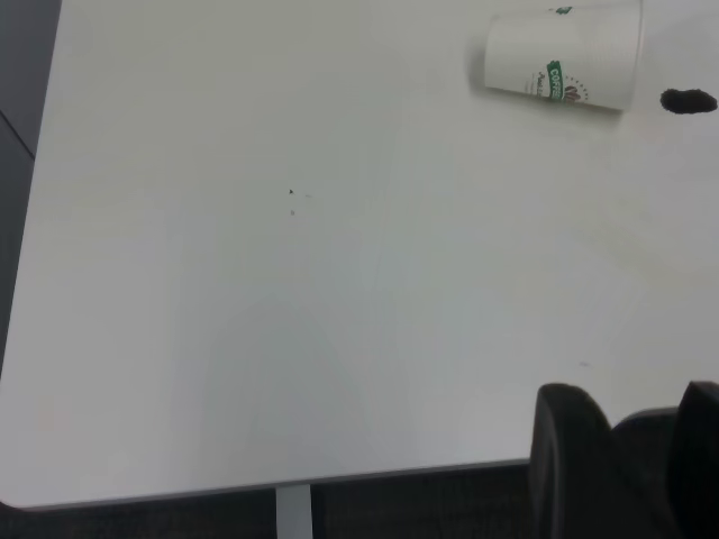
- Is the coffee stain @ (689, 101) or is the white table @ (281, 336) the farther one from the camera? Answer in a sentence.
- Checking the coffee stain @ (689, 101) against the white table @ (281, 336), the farther from the camera turns out to be the coffee stain.
- What's the spatial distance between the spot at (120, 40) and the spot at (565, 64)? Measure in centimetres. Answer in a sentence.
- The straight-line distance between the spot at (120, 40) and the spot at (565, 64) is 40.3 cm.
- Estimate depth: the cup @ (562, 56). Measure in centimetres. Answer in a sentence.
- The z-distance from the camera to the cup @ (562, 56) is 54.8 cm.
- How far is the spot at (684, 193) from where the picture was taken? Measure in centimetres. Answer in a sentence.
- From where the picture was taken, the spot at (684, 193) is about 55.0 cm away.
- How far is the coffee stain @ (689, 101) away from the white table @ (281, 336)? Measure in centimetres. Answer in a sentence.
- Between the coffee stain @ (689, 101) and the white table @ (281, 336), the distance is 39.6 cm.
- distance camera the spot at (375, 33)
Measure in centimetres. Answer in a sentence.
- The spot at (375, 33) lies at roughly 64.0 cm from the camera.
